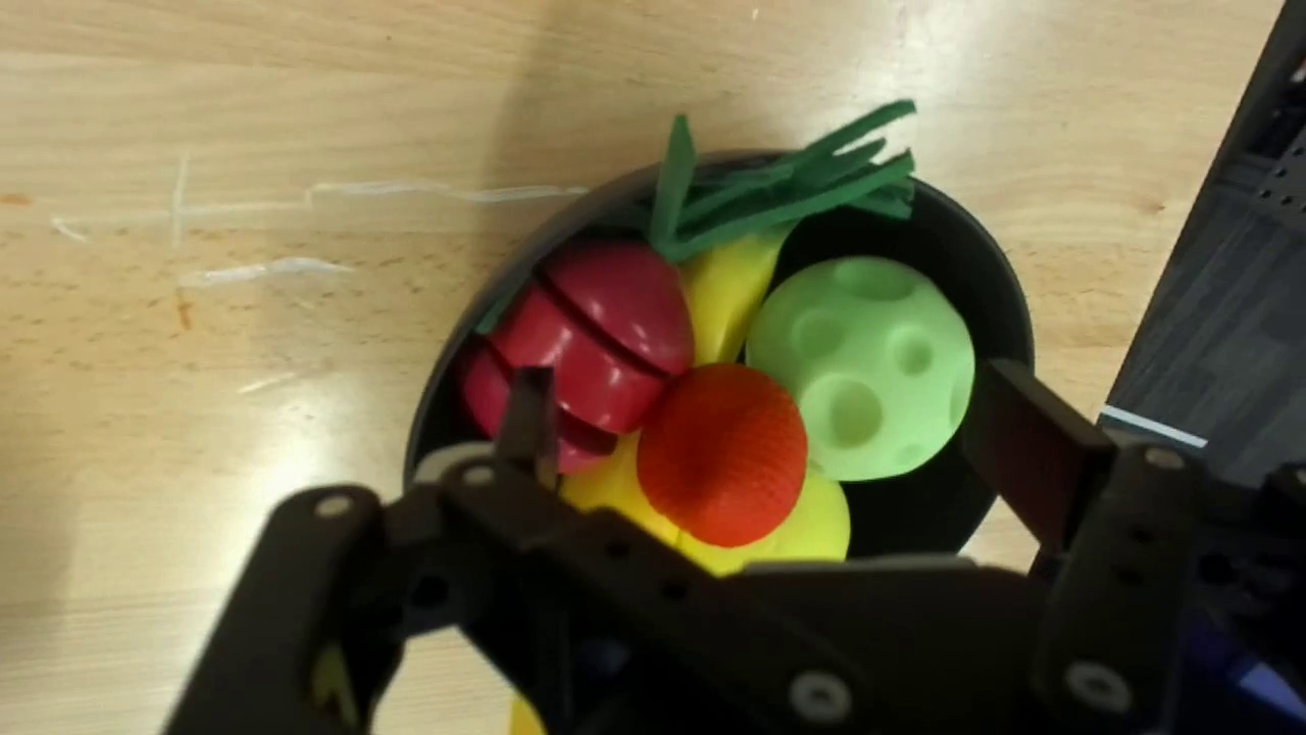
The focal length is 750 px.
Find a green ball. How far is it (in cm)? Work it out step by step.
Location: (859, 338)
Edges: (807, 267), (930, 458)
Size in pixels = sqrt((930 - 807)^2 + (458 - 267)^2) = 227 px
Actual size: about 6.0 cm
Distance from the camera = focal length * actual size / size in pixels = 750 * 6.0 / 227 = 19.8 cm
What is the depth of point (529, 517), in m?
0.101
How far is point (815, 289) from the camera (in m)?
0.199
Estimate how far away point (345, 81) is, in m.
0.191
